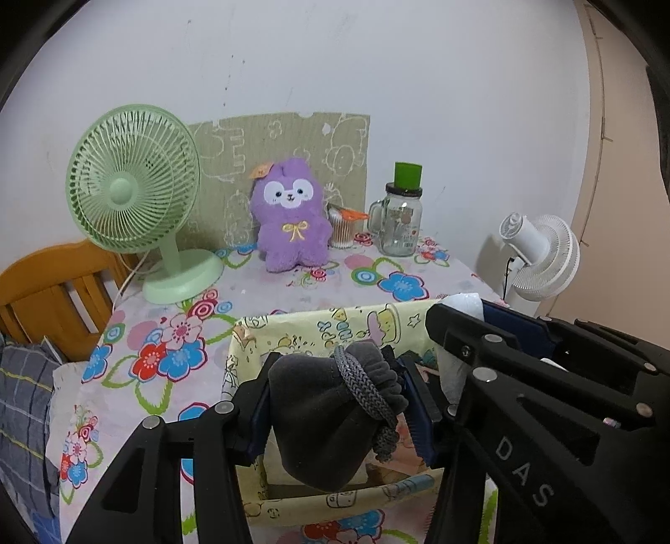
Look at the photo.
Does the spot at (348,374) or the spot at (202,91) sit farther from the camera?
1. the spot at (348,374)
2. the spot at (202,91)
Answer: 2
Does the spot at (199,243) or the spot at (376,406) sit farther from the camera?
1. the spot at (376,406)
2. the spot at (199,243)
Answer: 2
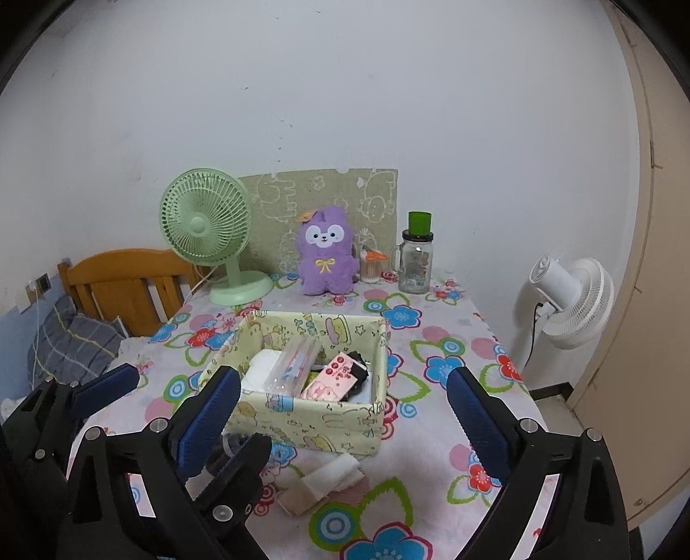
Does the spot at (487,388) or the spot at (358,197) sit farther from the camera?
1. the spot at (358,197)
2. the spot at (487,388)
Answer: 1
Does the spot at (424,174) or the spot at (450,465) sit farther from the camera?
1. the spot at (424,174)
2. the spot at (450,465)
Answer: 1
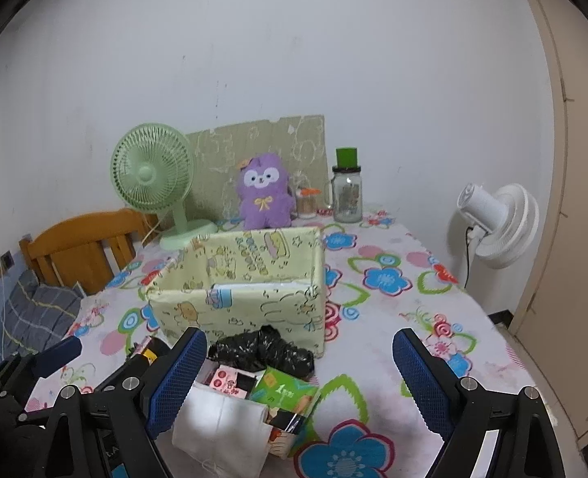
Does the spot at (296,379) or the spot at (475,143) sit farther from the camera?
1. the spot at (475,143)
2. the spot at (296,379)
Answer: 1
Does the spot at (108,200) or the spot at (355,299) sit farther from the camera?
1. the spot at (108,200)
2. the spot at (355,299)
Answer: 1
